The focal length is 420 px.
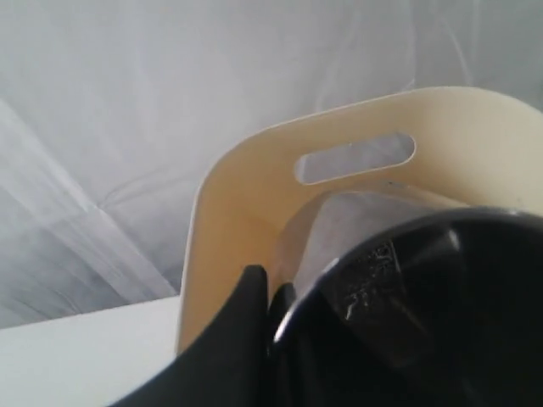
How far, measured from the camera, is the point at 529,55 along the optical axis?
0.989 ft

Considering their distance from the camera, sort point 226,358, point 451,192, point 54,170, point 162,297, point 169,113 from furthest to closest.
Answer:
point 162,297 > point 54,170 > point 169,113 > point 451,192 > point 226,358

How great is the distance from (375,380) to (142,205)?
1.129 feet

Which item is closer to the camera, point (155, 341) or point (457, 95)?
point (457, 95)

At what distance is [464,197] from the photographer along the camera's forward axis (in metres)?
0.262

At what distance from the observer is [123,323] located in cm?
35.0

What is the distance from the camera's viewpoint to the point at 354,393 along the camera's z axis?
0.063 meters

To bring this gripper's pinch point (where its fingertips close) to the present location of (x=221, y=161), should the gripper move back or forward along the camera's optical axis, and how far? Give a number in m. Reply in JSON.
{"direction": "forward", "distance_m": 0.115}

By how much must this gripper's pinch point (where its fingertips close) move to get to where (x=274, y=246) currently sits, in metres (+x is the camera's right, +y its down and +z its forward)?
(0.001, 0.011, 0.169)

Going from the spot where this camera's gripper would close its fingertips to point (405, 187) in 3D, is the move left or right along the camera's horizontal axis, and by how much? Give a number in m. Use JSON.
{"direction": "right", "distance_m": 0.088}

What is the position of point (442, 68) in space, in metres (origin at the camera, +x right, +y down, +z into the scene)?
(0.124, -0.084, 0.302)

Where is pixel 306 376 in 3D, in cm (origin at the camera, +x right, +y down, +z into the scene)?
(0.6, 3.2, 7.1)

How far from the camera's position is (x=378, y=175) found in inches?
11.10

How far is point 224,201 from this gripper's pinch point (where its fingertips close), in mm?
128

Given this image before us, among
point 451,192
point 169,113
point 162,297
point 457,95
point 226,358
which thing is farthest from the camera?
point 162,297

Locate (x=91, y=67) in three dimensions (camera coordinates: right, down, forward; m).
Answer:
(-0.122, -0.081, 0.289)

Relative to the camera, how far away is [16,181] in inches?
14.02

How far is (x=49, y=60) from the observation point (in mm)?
284

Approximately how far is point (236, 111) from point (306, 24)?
82mm

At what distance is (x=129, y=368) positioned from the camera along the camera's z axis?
320 mm

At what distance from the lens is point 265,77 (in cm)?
29.9

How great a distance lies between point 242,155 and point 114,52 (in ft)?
0.394

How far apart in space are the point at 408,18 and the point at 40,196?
1.077 ft

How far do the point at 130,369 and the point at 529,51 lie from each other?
373 millimetres

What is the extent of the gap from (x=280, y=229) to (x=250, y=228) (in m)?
0.029

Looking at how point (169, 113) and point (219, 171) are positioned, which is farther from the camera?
point (169, 113)

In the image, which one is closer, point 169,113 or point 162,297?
point 169,113
